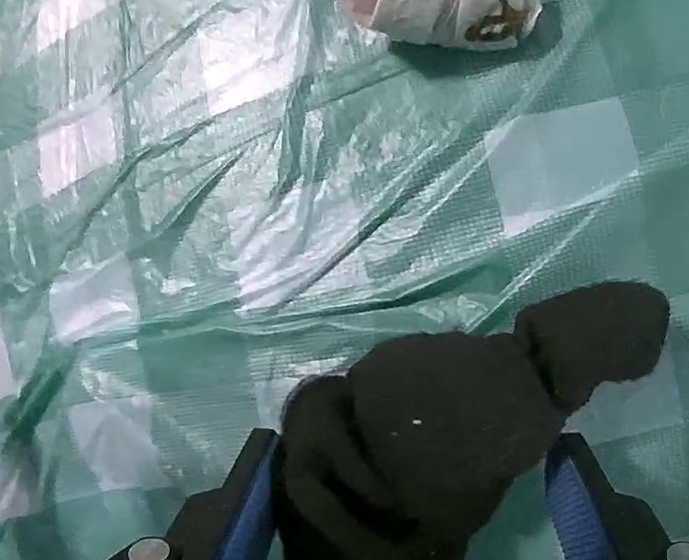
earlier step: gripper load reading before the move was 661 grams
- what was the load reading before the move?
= 661 grams
- Tell me if the surface at <220, 398> is beyond 270 mm from the camera.
= no
- What depth would a depth sensor at the camera report for the black rolled sock at <434, 444>, in millimetres? Just the number.
= 94
- How far from the camera would you say the surface at <459, 192> is, in millimetres? Just the number.
= 131
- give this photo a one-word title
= grasp
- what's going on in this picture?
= a bundled-up piece of black fabric sits between two blue-padded gripper jaws over a shiny green and white checked cover, with part of a pale object at the top edge.
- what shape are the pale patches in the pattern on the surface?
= they're roughly square.
- I want the one farther from the camera, the surface at <258, 8> or the green checked tablecloth at <619, 166>.
= surface at <258, 8>
